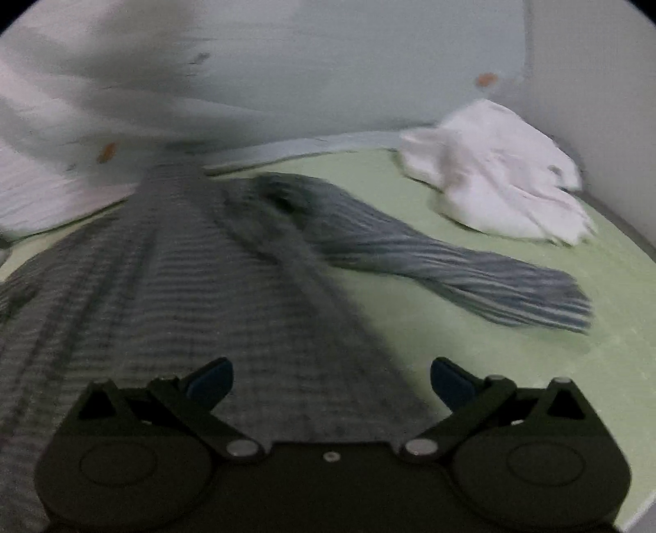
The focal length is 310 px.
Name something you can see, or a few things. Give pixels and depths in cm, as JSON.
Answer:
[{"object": "green mat", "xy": [533, 369], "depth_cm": 19.3}]

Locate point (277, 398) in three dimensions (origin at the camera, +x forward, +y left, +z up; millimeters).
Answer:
(197, 40, -77)

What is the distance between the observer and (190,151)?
0.513 metres

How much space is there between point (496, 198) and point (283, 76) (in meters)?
0.418

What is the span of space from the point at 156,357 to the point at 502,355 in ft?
0.911

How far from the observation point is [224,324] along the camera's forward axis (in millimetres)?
249

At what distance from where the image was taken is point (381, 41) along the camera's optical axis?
1.436ft

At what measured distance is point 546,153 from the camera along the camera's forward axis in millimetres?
421

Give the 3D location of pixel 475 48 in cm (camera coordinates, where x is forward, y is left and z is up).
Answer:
(46.0, -30.5, 51.8)

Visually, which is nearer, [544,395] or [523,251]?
[544,395]

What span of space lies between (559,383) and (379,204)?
357mm

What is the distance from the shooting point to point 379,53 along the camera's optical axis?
0.455 metres

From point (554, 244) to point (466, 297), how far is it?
0.622 ft

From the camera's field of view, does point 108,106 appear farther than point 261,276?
Yes

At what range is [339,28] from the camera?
0.406 meters

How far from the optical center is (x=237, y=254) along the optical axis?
1.042 ft

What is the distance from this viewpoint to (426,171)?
438 millimetres

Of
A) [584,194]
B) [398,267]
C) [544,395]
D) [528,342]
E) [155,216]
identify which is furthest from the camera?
[584,194]
